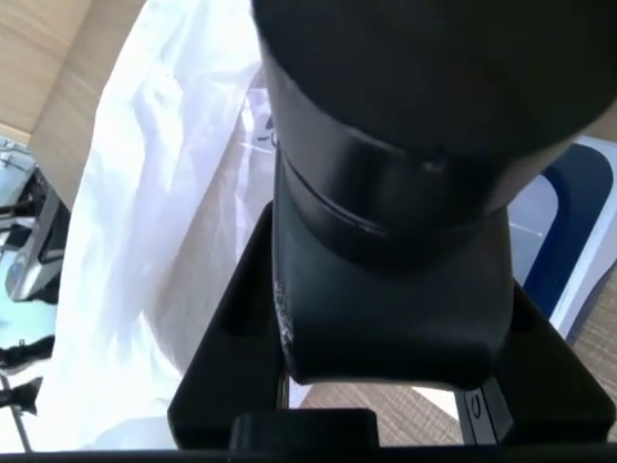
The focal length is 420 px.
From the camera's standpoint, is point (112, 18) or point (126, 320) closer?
point (126, 320)

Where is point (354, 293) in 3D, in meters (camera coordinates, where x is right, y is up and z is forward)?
(0.007, -0.010, 0.065)

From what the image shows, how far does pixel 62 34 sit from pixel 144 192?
425mm

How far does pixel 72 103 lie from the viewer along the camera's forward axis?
563 mm

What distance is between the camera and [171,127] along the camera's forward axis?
0.312m

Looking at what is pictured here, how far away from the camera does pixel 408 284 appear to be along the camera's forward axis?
0.212ft

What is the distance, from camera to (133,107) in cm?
29.7

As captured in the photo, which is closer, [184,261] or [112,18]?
[184,261]

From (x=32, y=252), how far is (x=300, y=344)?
183.6 centimetres

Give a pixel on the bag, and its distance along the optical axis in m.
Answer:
(156, 205), 0.324 m

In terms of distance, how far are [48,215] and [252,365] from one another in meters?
1.757

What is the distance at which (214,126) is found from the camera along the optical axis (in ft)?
1.051

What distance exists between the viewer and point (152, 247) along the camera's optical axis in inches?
12.88

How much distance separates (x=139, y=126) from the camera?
305 millimetres

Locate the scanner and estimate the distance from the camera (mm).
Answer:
[586, 220], 124 mm

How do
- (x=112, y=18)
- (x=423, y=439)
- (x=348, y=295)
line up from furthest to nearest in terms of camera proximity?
(x=112, y=18)
(x=423, y=439)
(x=348, y=295)

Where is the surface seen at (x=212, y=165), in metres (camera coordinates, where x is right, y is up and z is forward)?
(-0.074, 0.052, 0.327)

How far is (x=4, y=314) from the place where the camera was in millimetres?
2151

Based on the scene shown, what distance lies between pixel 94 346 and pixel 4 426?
2.118m
